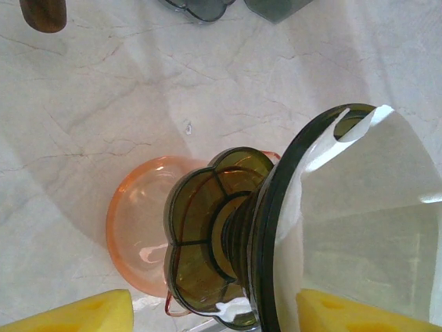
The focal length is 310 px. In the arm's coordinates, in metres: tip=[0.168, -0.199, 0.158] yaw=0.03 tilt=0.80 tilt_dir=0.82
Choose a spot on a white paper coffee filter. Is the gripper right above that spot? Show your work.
White paper coffee filter: pixel (362, 211)
Spot straight below the gripper: (211, 305)
Error right in the image ≈ 0.067 m
Error up in the image ≈ 0.028 m
Image right, in the arm's axes = (cos(yaw), sin(yaw)) = (cos(0.03), sin(0.03)) = (1.000, 0.030)
Image up, in the arm's axes = (-sin(yaw), cos(yaw)) = (-0.030, 1.000)
Move = error right × image right + error up × image up = 0.067 × (1.000, 0.030) + 0.028 × (-0.030, 1.000) = (0.066, 0.030) m
Target = tip + move = (0.168, -0.199) + (0.066, 0.030) = (0.234, -0.169) m
Length of the move = √(0.066² + 0.030²) = 0.072 m
Lined up (within 0.02 m)? 0.072 ≥ 0.02, so no
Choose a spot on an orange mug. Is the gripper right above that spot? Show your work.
Orange mug: pixel (135, 235)
Spot straight below the gripper: (211, 305)
Error right in the image ≈ 0.032 m (measured parallel to the ground, though from here the point appears left of the landing spot)
Error up in the image ≈ 0.012 m
Image right, in the arm's axes = (cos(yaw), sin(yaw)) = (cos(0.03), sin(0.03)) = (1.000, 0.030)
Image up, in the arm's axes = (-sin(yaw), cos(yaw)) = (-0.030, 1.000)
Move = error right × image right + error up × image up = 0.032 × (1.000, 0.030) + 0.012 × (-0.030, 1.000) = (0.032, 0.013) m
Target = tip + move = (0.168, -0.199) + (0.032, 0.013) = (0.200, -0.186) m
Length of the move = √(0.032² + 0.013²) = 0.035 m
Lined up (within 0.02 m)? 0.035 ≥ 0.02, so no
